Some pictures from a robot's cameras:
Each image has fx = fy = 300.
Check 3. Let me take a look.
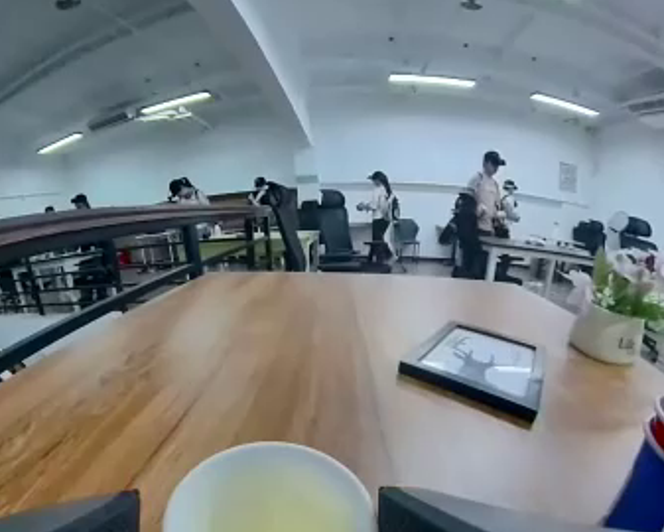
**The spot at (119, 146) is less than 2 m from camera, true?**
no

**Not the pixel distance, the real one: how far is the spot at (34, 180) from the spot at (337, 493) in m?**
7.03 m

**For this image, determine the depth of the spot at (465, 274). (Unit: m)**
2.84 m

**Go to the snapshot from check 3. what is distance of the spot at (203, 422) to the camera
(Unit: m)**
0.22 m

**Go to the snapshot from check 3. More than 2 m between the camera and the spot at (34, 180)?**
yes

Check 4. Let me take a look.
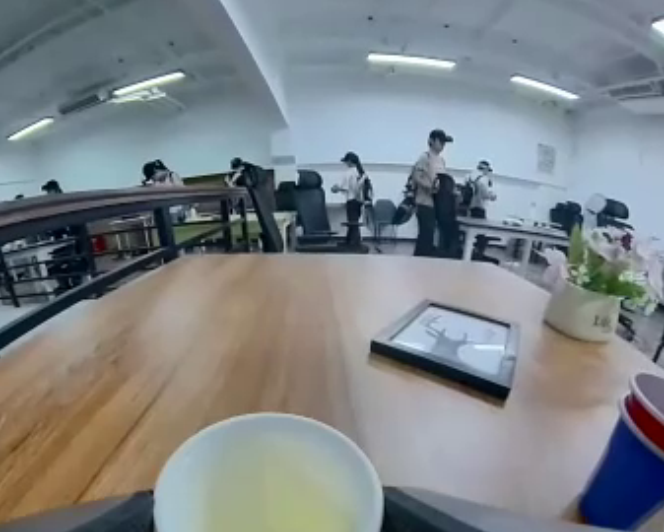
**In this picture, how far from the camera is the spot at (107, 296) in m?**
0.51 m

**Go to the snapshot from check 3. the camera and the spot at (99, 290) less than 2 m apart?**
no

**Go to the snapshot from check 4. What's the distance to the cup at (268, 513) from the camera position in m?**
0.08 m

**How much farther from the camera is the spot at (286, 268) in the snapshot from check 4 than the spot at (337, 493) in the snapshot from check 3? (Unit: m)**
0.65 m

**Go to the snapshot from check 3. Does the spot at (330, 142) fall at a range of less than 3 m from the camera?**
no

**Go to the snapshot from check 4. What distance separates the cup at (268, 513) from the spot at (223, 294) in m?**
0.48 m

